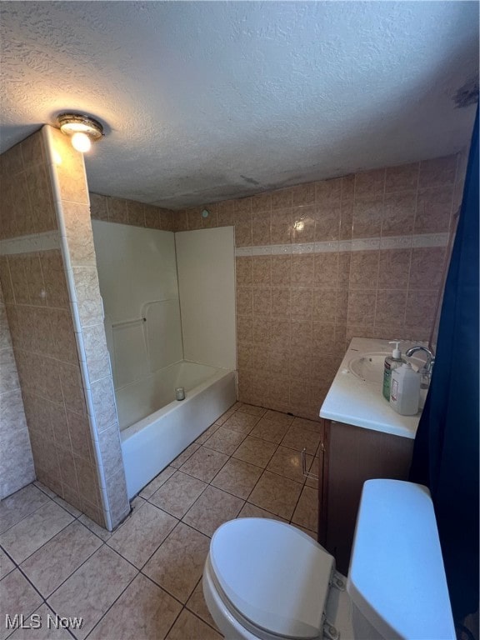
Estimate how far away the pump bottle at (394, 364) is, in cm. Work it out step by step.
Edge pixels: (400, 344), (382, 394)
Actual size ≈ 23.5 cm
Size in pixels = √((400 - 382)² + (394 - 344)²) = 53 px
Focal length ≈ 250 px
Distance = focal length · actual size / size in pixels = 250 · 23.5 / 53 = 110.8 cm
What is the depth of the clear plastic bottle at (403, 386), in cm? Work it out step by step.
Edge pixels: (407, 362), (404, 416)
Actual size ≈ 20.8 cm
Size in pixels = √((407 - 404)² + (416 - 362)²) = 54 px
Distance = focal length · actual size / size in pixels = 250 · 20.8 / 54 = 96.3 cm
